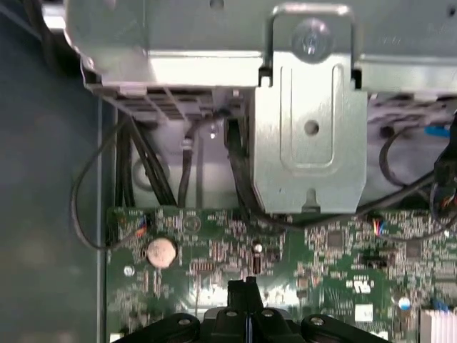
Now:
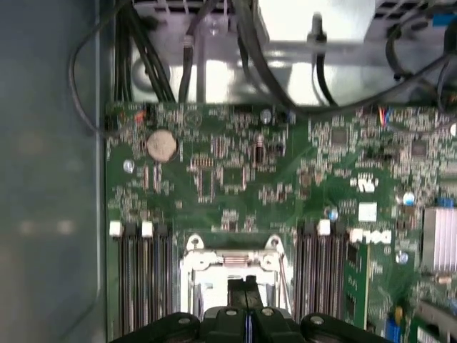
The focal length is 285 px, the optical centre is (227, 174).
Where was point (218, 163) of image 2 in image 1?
[217, 267]
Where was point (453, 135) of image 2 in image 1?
[447, 236]
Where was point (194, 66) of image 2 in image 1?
[193, 166]
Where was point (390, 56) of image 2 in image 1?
[384, 167]
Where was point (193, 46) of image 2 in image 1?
[192, 148]
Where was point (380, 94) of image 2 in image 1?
[374, 203]
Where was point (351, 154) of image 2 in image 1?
[347, 257]
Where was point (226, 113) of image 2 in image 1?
[225, 218]
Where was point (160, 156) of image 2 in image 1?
[160, 262]
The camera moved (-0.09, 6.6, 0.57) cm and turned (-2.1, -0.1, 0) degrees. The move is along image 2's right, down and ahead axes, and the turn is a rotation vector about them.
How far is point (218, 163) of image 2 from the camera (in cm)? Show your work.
Match in image 1: (217, 267)
Lens distortion: small
With the camera's turn undone = (217, 267) rotated by (2.1, 0.1, 0) degrees = (218, 256)
Shift in y = 256 - 163 = 93 px
Pixels from centre = 256 - 174 = 82 px
Depth = (focal length * move down - pixels from centre * move ahead) / shift = (285 * 6.6 - 82 * 0.57) / 93 = (1881 - 46.74) / 93 = 1834.26 / 93 = 19.7 cm
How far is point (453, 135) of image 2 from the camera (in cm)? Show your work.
Match in image 1: (447, 236)
Lens distortion: small
With the camera's turn undone = (447, 236) rotated by (2.1, 0.1, 0) degrees = (446, 225)
Shift in y = 225 - 135 = 90 px
Pixels from centre = 225 - 174 = 51 px
Depth = (focal length * move down - pixels from centre * move ahead) / shift = (285 * 6.6 - 51 * 0.57) / 90 = (1881 - 29.07) / 90 = 1851.93 / 90 = 20.6 cm
